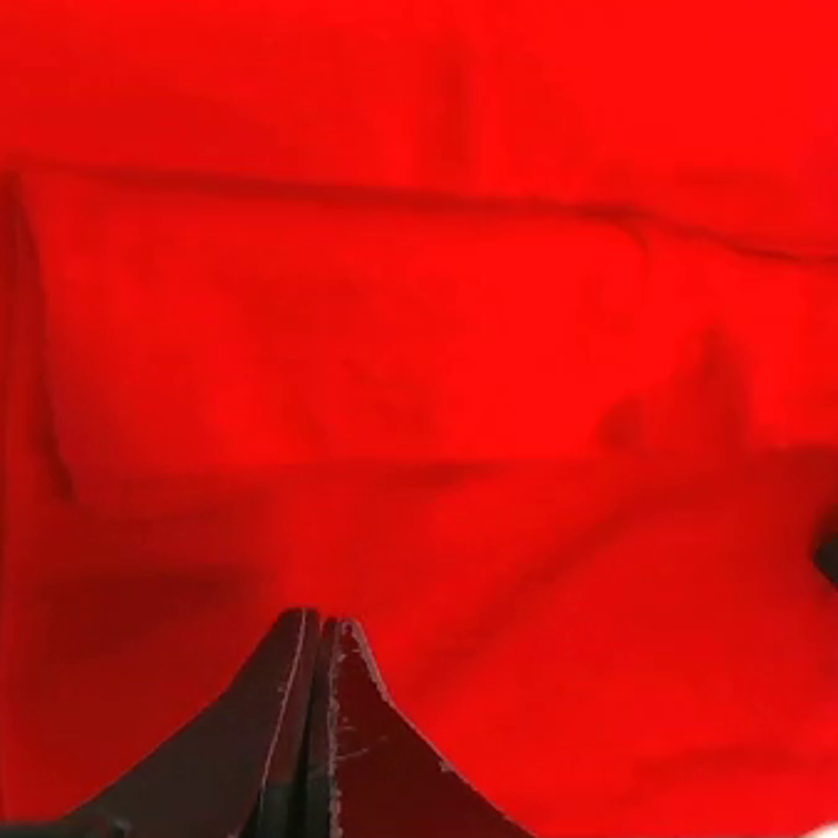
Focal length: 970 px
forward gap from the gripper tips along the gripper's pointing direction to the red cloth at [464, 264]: 4.7 cm.
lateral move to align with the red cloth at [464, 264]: Right 2.3 cm.
